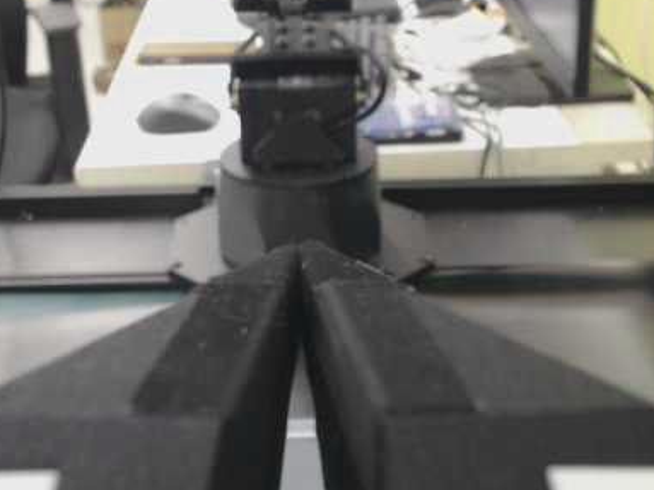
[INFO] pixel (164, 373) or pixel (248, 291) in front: Pixel (164, 373)
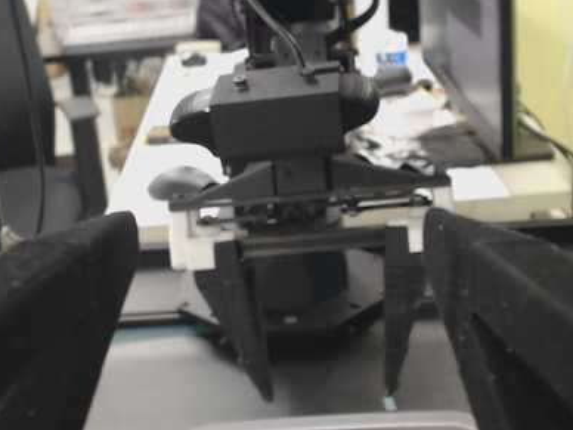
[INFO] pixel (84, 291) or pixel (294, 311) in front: Pixel (84, 291)
